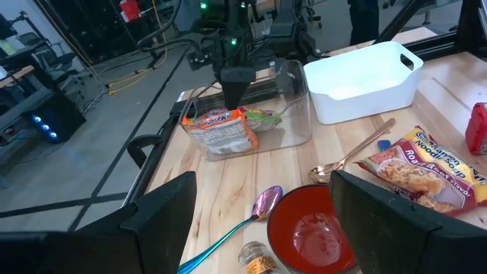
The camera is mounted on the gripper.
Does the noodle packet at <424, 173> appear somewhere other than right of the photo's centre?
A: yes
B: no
B
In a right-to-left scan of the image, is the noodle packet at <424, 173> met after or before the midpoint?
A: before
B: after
A
